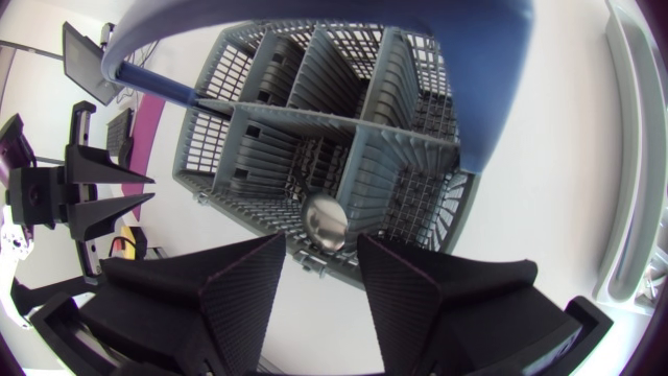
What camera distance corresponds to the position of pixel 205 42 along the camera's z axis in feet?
1.379

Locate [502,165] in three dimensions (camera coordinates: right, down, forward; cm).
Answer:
(16.0, -0.9, 17.0)

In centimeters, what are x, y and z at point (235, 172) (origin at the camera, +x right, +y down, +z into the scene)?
(-7.3, -0.3, 18.6)

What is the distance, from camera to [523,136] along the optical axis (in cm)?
16.1

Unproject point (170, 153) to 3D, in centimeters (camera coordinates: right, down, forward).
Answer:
(-31.8, -4.8, 41.6)

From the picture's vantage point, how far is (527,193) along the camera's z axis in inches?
6.11

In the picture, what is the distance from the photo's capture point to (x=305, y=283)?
0.247 meters

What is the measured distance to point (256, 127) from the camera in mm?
194

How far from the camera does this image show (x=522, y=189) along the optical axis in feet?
0.519

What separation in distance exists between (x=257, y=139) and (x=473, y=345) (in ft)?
0.642

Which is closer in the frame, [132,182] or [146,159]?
[132,182]

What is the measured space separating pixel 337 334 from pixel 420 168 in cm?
19.7

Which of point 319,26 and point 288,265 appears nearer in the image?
point 319,26

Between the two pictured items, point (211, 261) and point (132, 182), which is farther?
point (132, 182)

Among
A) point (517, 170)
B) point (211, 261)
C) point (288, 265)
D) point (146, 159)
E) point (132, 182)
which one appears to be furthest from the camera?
point (146, 159)

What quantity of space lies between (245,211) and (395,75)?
13.4cm

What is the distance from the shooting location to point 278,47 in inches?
7.19

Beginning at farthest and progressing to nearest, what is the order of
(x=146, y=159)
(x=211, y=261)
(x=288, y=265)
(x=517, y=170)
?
(x=146, y=159) → (x=288, y=265) → (x=517, y=170) → (x=211, y=261)

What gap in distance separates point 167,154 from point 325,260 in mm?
461

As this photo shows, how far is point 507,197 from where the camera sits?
16.5cm

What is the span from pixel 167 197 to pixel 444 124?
19.20 inches

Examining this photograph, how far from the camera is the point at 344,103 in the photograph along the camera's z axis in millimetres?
205

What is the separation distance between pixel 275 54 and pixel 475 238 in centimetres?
23.9
